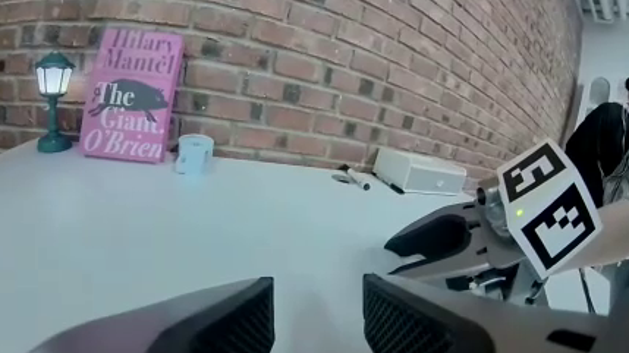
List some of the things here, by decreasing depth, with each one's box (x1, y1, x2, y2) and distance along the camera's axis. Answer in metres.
white box: [372, 148, 466, 196]; 0.503 m
light blue mug: [174, 135, 214, 176]; 0.366 m
pink book: [79, 28, 183, 163]; 0.307 m

